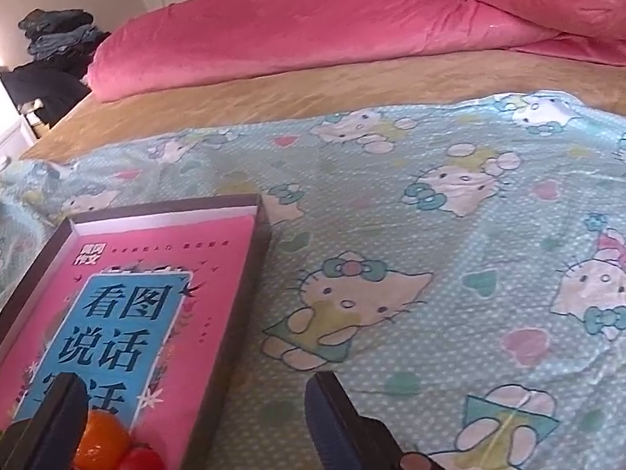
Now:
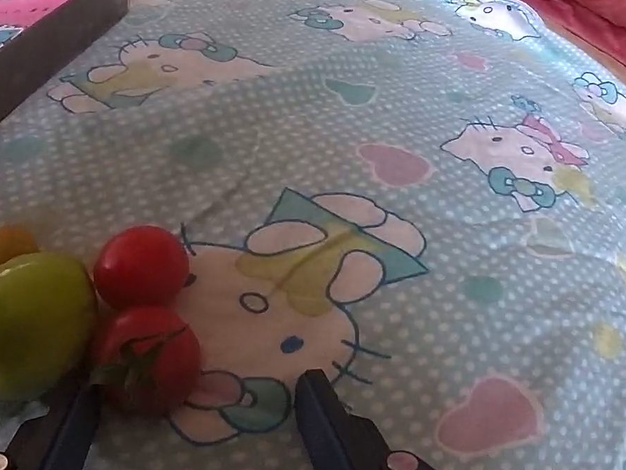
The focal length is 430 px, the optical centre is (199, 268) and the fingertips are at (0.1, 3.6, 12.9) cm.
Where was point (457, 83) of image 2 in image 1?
[544, 227]
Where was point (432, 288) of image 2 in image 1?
[564, 433]
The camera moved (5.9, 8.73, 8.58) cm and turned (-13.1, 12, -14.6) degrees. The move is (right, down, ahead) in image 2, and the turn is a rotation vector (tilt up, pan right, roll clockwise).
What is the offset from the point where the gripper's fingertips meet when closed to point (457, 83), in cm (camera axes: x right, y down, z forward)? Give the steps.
Match in image 1: (544, 227)
Lens distortion: too large to triangulate
Depth by eye ≈ 22.4 cm
Right of the camera ≈ 16.8 cm
Down from the camera ≈ -12.0 cm
Offset = (right, down, depth) − fingertips = (16.8, -12.0, 22.4) − (0.1, 3.6, 12.9) = (16.7, -15.6, 9.5) cm
Is that point where the fingertips would close? no
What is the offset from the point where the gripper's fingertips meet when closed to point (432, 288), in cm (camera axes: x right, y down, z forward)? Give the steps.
Match in image 1: (564, 433)
Lens distortion: too large to triangulate
Depth by eye ≈ 13.7 cm
Right of the camera ≈ 8.3 cm
Down from the camera ≈ 0.7 cm
Offset = (right, down, depth) − fingertips = (8.3, 0.7, 13.7) − (0.1, 3.6, 12.9) = (8.2, -2.9, 0.8) cm
Is that point where the fingertips would close? no
